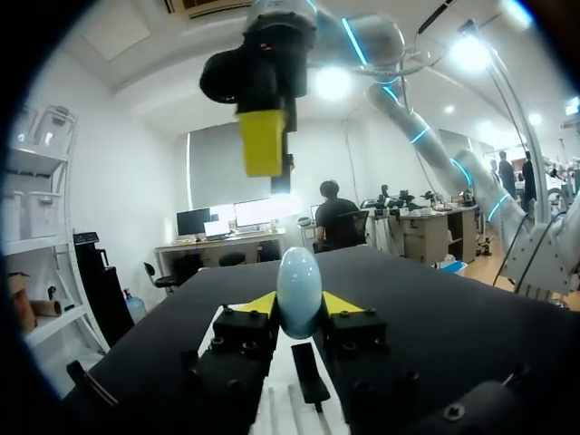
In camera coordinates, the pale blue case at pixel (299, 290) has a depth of 0.09 metres.
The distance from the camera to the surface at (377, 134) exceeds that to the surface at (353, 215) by 1.18 metres.
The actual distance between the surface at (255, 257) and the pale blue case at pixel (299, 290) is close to 2.28 metres.
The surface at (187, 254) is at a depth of 2.32 metres.
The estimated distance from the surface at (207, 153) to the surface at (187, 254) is 1.55 metres.
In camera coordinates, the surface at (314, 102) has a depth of 2.37 metres.
